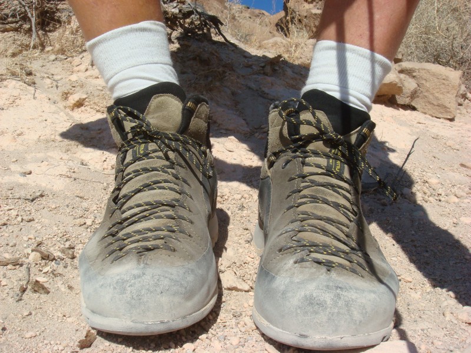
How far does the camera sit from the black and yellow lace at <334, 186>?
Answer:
66.4 centimetres or so.
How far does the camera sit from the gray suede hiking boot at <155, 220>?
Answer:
63.9 centimetres or so.
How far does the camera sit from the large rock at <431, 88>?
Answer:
126.6 centimetres or so.
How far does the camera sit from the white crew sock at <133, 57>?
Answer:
71.1 centimetres or so.
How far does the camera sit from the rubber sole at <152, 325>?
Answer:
57.3 centimetres or so.
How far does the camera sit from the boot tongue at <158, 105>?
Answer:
69.7 centimetres or so.
